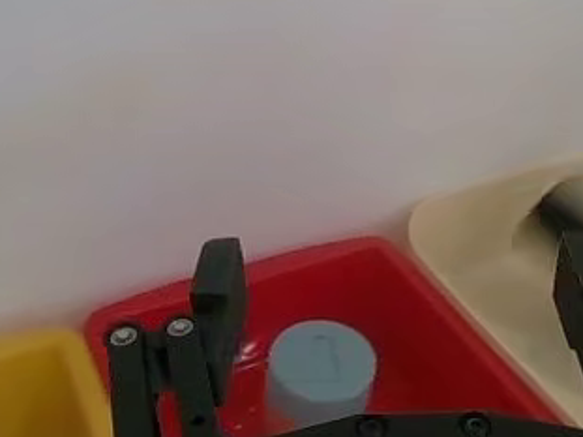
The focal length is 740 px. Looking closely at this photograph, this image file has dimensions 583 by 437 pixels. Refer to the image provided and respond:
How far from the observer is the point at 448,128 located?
445 millimetres

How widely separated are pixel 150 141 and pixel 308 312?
0.478 ft

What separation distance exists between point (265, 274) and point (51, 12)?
0.180 meters

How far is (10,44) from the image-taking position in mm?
298

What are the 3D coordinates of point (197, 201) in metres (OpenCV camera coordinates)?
(-0.046, -0.009, 0.387)

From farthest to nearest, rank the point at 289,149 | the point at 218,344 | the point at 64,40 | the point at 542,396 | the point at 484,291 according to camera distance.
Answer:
1. the point at 484,291
2. the point at 289,149
3. the point at 542,396
4. the point at 64,40
5. the point at 218,344

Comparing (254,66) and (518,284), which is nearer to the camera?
(254,66)

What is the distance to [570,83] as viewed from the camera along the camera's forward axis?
0.478m

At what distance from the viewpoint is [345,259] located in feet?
1.407

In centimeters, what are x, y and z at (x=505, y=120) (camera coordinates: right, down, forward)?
(14.0, -6.4, 46.8)

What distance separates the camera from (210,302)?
0.527 ft

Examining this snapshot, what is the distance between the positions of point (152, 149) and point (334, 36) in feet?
0.341

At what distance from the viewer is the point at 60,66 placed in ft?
1.023

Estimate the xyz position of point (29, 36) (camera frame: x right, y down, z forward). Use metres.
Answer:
(-0.101, -0.071, 0.299)

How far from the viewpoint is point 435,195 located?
0.470 metres

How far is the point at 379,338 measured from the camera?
0.435 metres

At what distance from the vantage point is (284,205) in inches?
16.36

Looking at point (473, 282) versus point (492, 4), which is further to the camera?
point (473, 282)

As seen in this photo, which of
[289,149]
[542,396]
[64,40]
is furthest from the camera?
[289,149]

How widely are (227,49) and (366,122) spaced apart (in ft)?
0.331

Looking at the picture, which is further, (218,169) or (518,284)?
(518,284)

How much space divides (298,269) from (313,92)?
101 mm

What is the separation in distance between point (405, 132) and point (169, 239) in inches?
5.78
